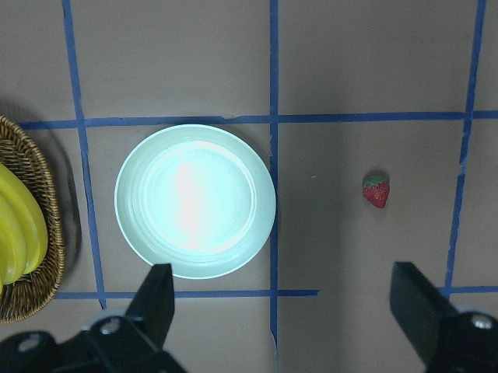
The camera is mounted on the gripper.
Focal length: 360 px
Q1. Which way, left or right, is the correct direction to pan the camera to centre the strawberry @ (376,186)?
A1. right

Q2. Which vertical edge of the frame is not the closest one to the strawberry @ (376,186), right or left?
A2. left

